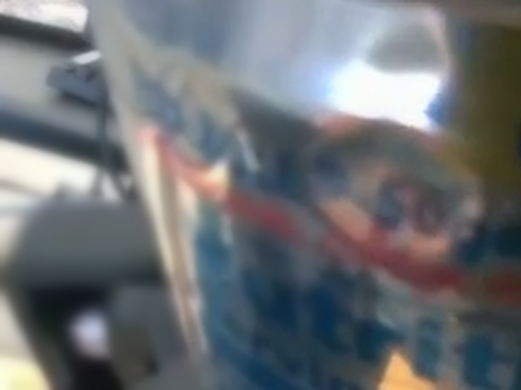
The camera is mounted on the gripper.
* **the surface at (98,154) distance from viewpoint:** 0.872 meters
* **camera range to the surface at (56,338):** 0.160 meters
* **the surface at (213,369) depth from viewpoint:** 0.066 meters
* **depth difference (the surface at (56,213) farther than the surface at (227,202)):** 0.105 meters
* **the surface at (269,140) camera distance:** 0.050 meters
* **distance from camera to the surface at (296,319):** 0.056 meters
